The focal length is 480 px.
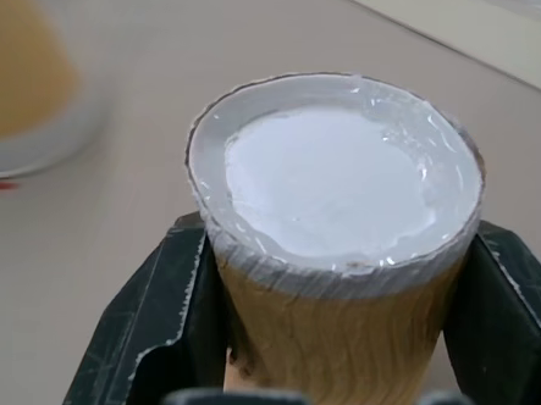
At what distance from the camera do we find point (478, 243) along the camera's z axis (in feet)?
0.25

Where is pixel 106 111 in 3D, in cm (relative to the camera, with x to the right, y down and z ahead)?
(-9.2, -5.2, 27.7)

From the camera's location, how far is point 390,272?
6.4 centimetres

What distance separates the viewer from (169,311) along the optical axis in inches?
2.47

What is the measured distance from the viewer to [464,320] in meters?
0.08

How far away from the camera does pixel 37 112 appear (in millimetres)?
230

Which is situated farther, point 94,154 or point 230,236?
point 94,154

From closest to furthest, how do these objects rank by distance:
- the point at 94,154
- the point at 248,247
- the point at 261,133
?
1. the point at 248,247
2. the point at 261,133
3. the point at 94,154

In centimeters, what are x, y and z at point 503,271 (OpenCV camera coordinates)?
(3.4, 1.0, 6.8)

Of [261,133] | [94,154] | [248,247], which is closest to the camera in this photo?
[248,247]

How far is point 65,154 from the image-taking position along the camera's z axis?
0.25m

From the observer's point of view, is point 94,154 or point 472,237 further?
point 94,154

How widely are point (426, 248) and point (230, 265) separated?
2.8 centimetres

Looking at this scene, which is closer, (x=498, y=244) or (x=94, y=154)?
(x=498, y=244)

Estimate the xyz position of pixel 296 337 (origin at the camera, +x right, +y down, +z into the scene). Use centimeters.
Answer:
(0.4, 2.0, 7.1)

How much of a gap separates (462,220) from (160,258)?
4.5 cm

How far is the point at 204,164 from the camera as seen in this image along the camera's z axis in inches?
3.18

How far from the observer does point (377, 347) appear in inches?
2.84

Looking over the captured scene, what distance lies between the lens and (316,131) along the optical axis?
0.09 metres
